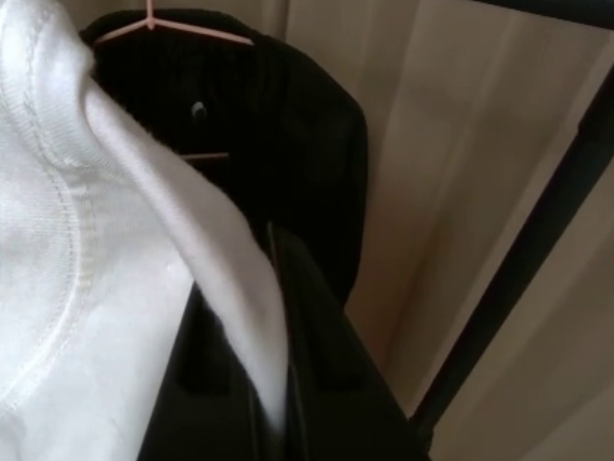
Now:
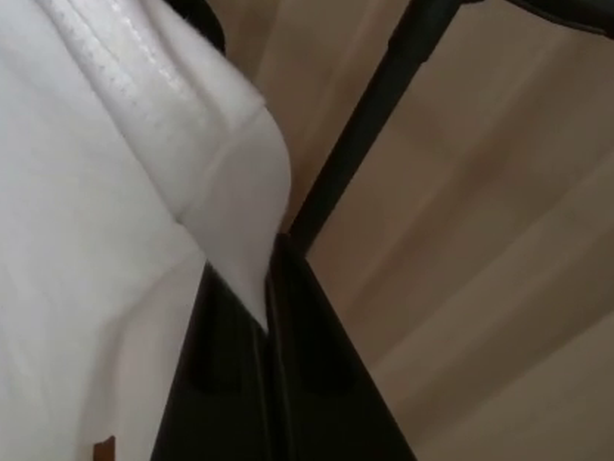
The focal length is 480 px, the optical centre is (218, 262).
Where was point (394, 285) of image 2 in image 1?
[585, 336]
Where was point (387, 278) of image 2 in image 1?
[574, 328]
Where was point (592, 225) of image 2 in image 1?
out of view
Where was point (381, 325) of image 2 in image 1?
[574, 380]
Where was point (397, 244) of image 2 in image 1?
[582, 291]
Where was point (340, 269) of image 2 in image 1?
[512, 321]
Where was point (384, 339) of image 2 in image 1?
[580, 395]
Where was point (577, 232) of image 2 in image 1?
out of view
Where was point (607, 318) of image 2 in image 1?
out of view
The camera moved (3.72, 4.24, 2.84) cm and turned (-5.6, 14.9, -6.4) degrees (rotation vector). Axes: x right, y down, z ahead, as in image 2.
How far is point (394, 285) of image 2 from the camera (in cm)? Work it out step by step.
Same point in image 1: (585, 336)
Lens distortion: small
Corrected for the turn = (585, 336) rotated by (5.6, -14.9, 6.4) degrees = (408, 310)
Shift in y = 310 - 285 = 25 px
Pixels from centre = 310 - 262 = 48 px
Depth = (focal length * move down - pixels from centre * move ahead) / shift = (480 * 4.24 - 48 * 2.84) / 25 = (2035.2 - 136.32) / 25 = 1898.88 / 25 = 76.0 cm
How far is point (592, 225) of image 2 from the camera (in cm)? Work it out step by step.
Same point in image 1: out of view, so can't triangulate
Depth ~ 51.9 cm
